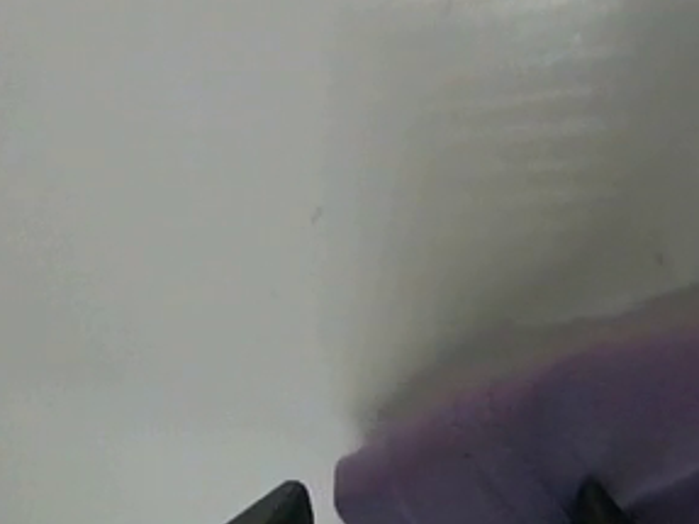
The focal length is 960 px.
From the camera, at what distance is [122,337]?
0.177m

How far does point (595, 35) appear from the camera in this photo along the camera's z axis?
0.371 feet

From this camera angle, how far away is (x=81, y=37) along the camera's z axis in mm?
151

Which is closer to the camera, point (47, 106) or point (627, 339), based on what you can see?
point (627, 339)

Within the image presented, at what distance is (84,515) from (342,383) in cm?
8.5

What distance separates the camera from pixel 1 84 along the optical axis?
16.3 cm

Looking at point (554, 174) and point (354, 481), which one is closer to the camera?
point (554, 174)

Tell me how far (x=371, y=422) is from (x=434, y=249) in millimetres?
36

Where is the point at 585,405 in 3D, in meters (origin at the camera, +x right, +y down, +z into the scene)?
(0.033, 0.020, 0.129)

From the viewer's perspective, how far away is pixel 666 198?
0.117 metres

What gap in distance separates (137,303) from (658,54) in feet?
0.325

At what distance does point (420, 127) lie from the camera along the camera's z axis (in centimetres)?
13.0

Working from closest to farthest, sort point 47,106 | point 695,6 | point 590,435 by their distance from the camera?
point 695,6
point 590,435
point 47,106

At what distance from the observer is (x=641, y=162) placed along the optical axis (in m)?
0.116

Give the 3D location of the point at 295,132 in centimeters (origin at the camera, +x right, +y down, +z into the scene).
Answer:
(-0.7, -1.8, 14.0)

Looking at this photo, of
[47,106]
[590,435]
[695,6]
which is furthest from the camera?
[47,106]

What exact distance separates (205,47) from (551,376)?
0.218 feet

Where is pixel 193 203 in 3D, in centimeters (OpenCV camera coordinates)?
(-2.4, -0.9, 15.5)

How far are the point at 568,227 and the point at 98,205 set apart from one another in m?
0.080

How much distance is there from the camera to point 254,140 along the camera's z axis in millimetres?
144

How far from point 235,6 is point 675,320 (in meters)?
0.072

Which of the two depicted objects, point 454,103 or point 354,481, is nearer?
point 454,103

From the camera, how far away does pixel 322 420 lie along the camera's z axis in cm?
16.2
